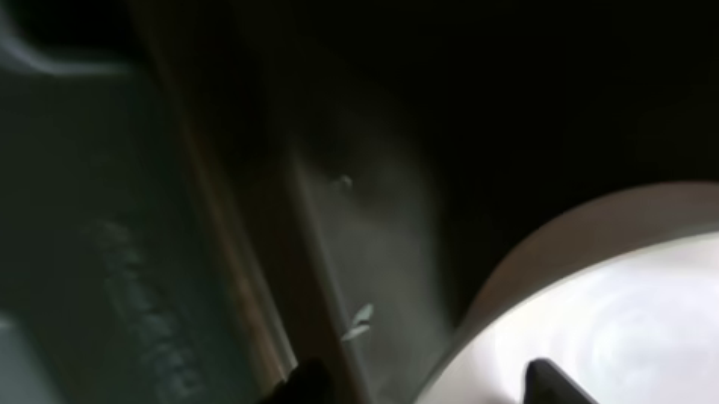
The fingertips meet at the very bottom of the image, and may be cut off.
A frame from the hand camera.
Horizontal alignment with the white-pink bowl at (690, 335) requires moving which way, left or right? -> Right.
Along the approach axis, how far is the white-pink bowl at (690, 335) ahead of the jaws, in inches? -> About 1.0 inches.
